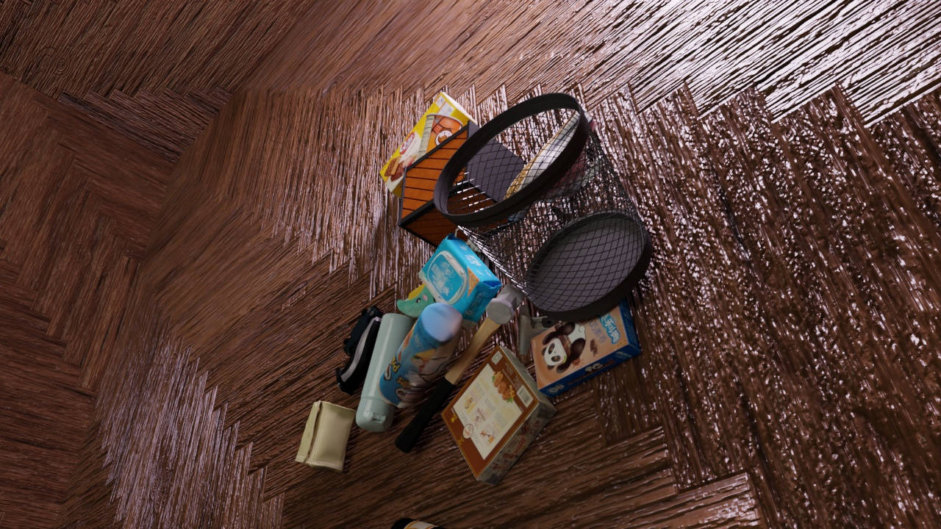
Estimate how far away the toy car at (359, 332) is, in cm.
135.4
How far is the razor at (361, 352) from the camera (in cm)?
130.4
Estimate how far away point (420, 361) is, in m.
1.031
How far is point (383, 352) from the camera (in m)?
1.173
